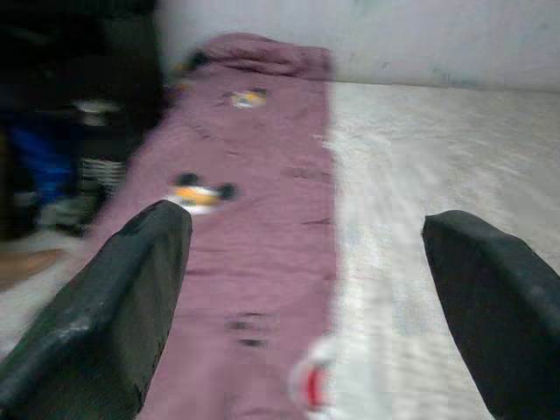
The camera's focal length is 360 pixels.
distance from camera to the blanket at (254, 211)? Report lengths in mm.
That's 643 millimeters.
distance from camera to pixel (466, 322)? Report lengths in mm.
That's 82 millimeters.
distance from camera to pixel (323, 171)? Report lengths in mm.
That's 737 millimeters.
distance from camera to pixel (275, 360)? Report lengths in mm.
That's 412 millimeters.
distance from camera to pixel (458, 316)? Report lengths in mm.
That's 85 millimeters.
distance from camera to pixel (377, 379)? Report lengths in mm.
That's 420 millimeters.
